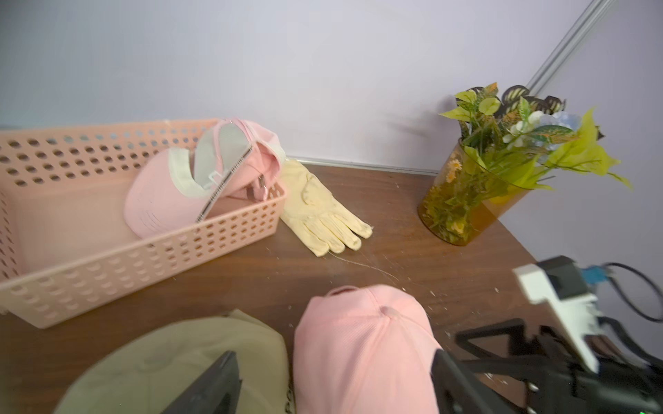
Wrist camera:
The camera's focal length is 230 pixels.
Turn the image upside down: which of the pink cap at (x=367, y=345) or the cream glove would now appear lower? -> The cream glove.
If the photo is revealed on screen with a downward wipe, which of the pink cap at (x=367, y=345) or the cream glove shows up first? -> The cream glove.
